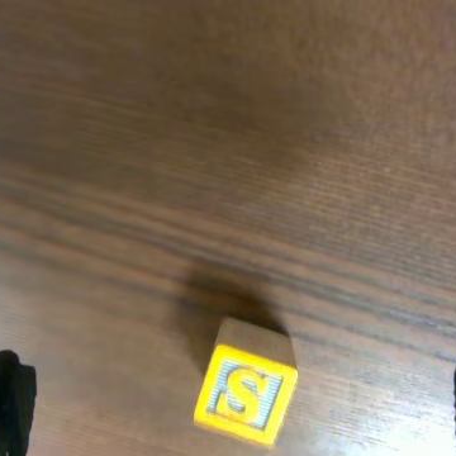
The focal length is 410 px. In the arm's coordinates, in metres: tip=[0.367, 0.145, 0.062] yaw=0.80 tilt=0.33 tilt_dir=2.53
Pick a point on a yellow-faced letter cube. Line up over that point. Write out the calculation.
Yellow-faced letter cube: pixel (251, 375)
Going straight down, the gripper lands at: (235, 293)
Offset right in the picture ≈ 0.006 m
Offset up in the picture ≈ 0.009 m (measured parallel to the ground, though from here the point appears below the landing spot)
Picture right, in the arm's axes = (cos(yaw), sin(yaw)) = (cos(0.80), sin(0.80)) = (0.697, 0.717)
Picture up, in the arm's axes = (-sin(yaw), cos(yaw)) = (-0.717, 0.697)
Move = offset right * picture right + offset up * picture up = 0.006 * (0.697, 0.717) + 0.009 * (-0.717, 0.697) = (-0.002, 0.011) m
New position = tip + move = (0.367, 0.145) + (-0.002, 0.011) = (0.365, 0.156) m
Length of the move = sqrt((-0.002)^2 + 0.011^2) = 0.011 m
Lined up before moving (within 0.02 m)? 0.011 < 0.02, so yes
